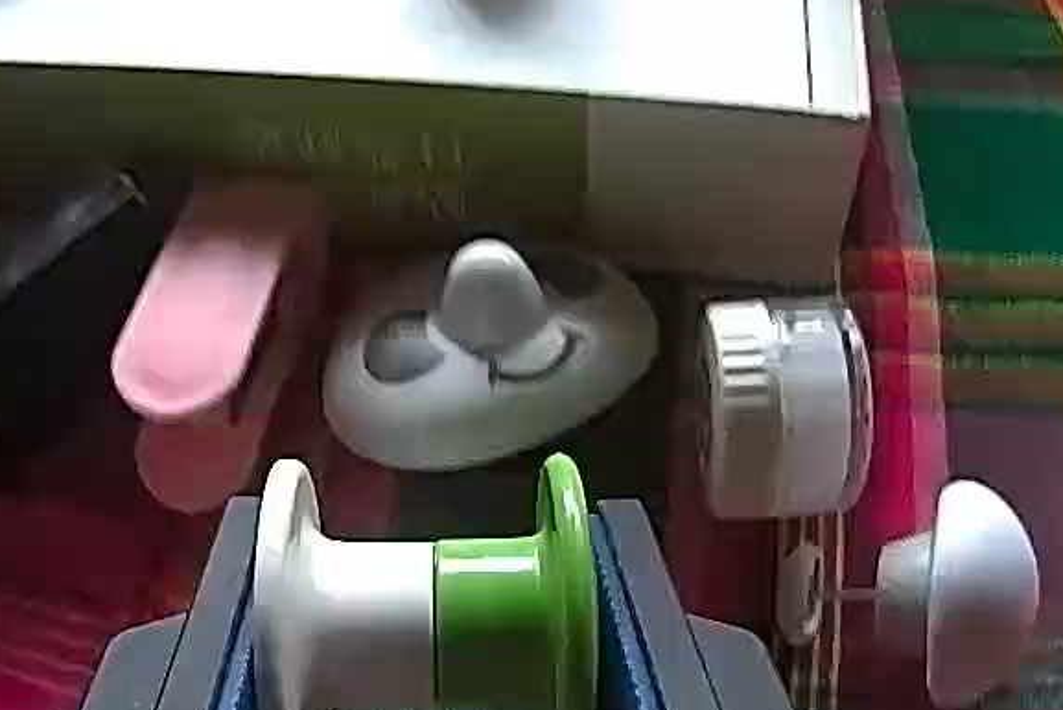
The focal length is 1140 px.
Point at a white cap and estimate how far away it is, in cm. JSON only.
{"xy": [772, 404], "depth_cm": 12.4}
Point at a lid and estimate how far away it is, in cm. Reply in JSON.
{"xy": [432, 137], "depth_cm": 15.5}
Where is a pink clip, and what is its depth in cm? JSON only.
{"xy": [210, 321], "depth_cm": 14.3}
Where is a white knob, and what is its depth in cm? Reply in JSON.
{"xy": [966, 579], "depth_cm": 11.0}
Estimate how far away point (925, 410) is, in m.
0.148
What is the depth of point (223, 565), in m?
0.102
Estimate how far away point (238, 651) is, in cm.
9.3
